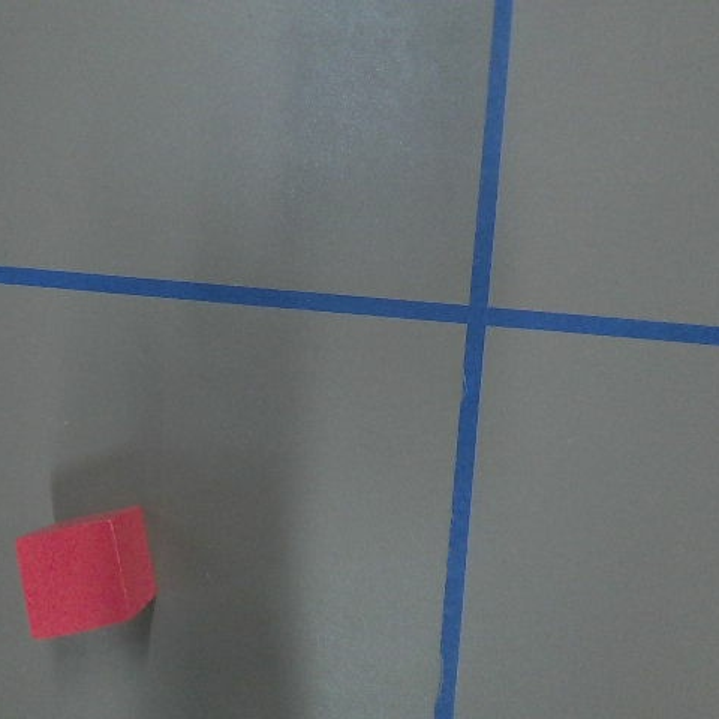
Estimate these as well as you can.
Which side of the blue tape grid near (x=478, y=315), left or right in the camera view, faces away from the small matte red cube near (x=86, y=568)? Answer in JSON.

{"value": "right"}

Suppose wrapping paper unrolled sideways across the frame reached the blue tape grid near (x=478, y=315) first and the small matte red cube near (x=86, y=568) second. Which edge, right or left, did it start at? Answer in JSON.

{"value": "right"}

